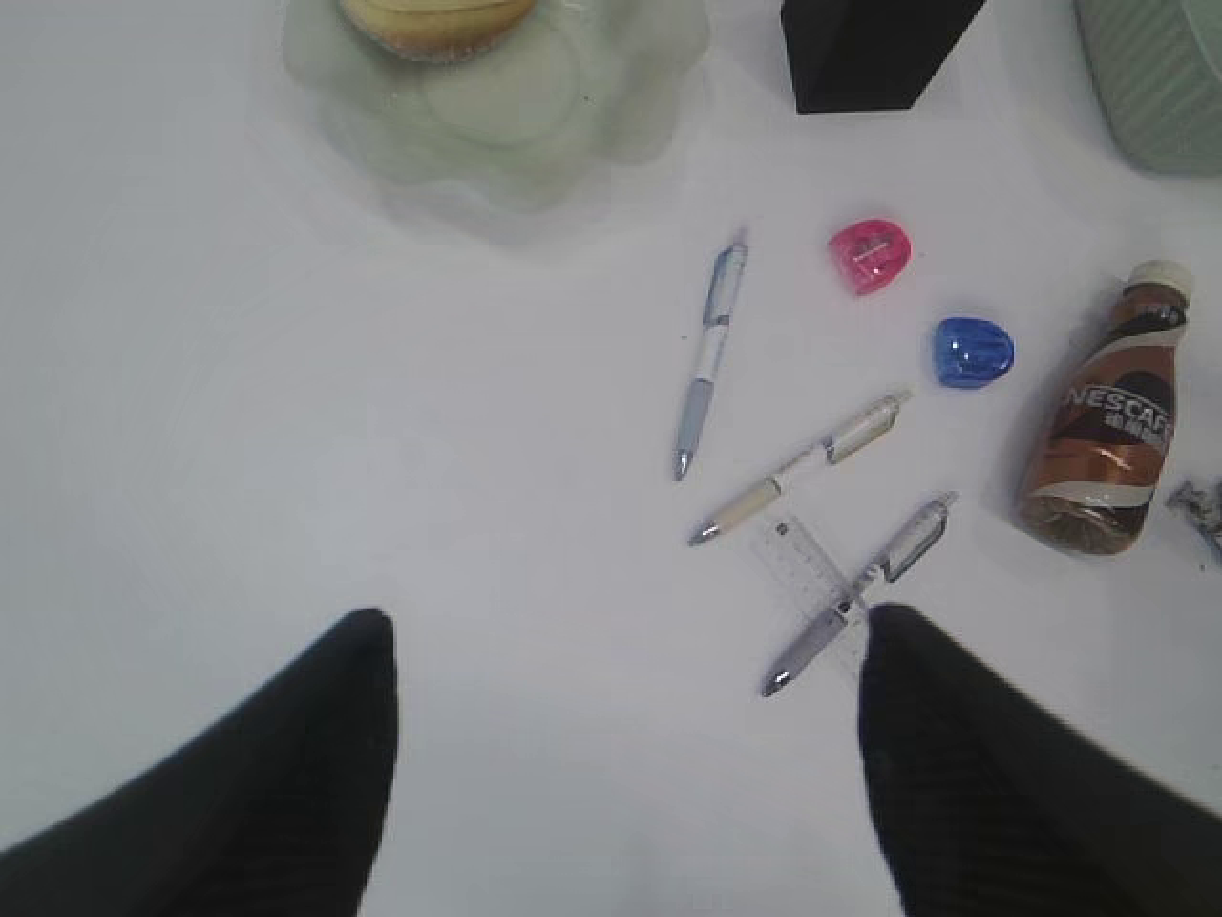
If the photo were flipped vertically, which side would the pink sharpener be on, left or right?
Right.
Would a small pan to the right move the pink sharpener closer to the edge of the picture?
No.
